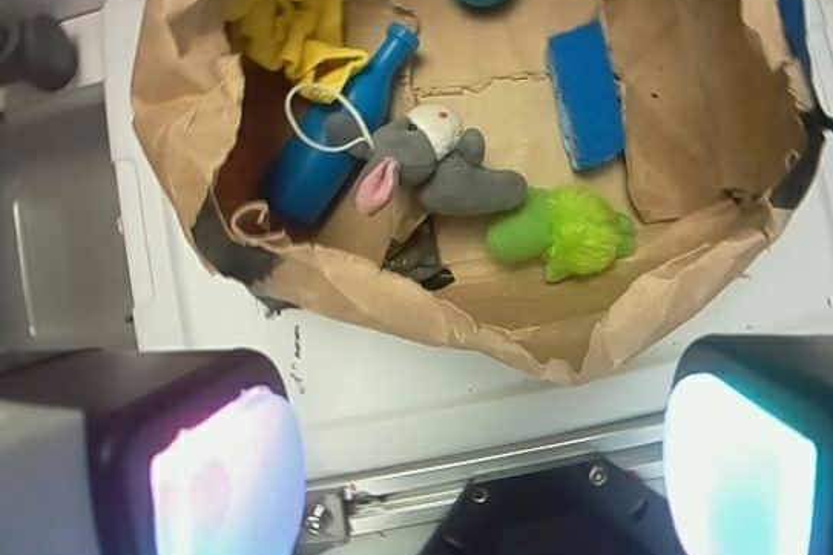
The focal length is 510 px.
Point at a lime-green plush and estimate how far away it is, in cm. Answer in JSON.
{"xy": [568, 227], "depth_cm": 22.7}
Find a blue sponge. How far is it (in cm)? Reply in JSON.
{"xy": [580, 71], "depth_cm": 24.5}
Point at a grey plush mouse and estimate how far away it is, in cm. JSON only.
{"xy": [424, 151], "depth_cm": 19.9}
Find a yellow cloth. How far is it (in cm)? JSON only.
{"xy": [284, 13], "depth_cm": 23.2}
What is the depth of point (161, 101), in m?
0.173
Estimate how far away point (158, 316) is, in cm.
26.0
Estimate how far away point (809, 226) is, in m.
0.261
